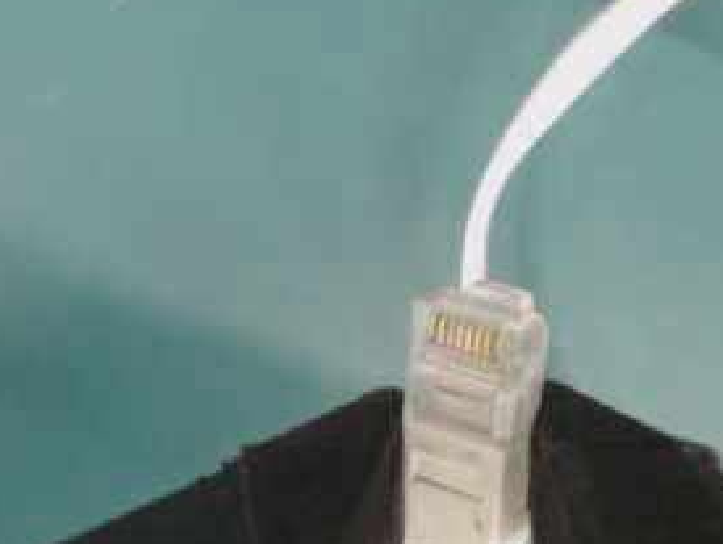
As for pixel column 634, row 95 and pixel column 416, row 495, the farther away is pixel column 634, row 95.
Along the camera's viewing axis, pixel column 435, row 27 is 8.9in out.
By my estimate, pixel column 219, row 361 is 9.6in from the camera.
Measured from the camera, pixel column 713, row 390 is 8.9in away.
From where the picture was taken, pixel column 458, row 269 is about 9.1in away.
